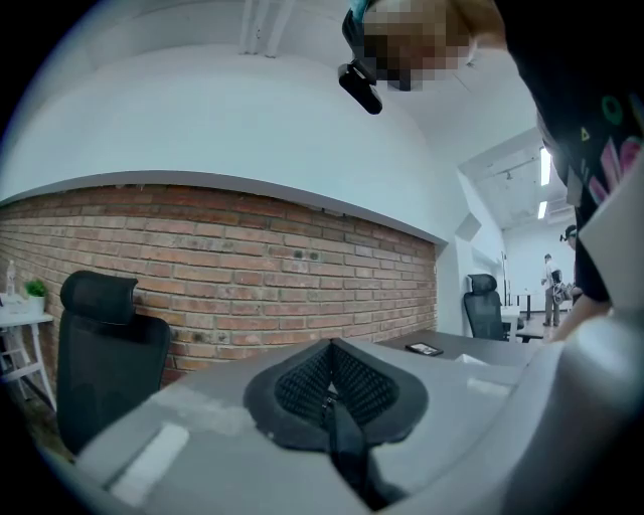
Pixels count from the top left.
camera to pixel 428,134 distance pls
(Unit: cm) 108.2
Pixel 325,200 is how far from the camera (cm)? 55.3
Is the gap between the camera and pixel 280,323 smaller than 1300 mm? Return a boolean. True
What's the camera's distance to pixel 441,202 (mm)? 971
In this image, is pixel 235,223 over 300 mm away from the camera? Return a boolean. True
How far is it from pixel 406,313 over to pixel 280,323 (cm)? 78.0
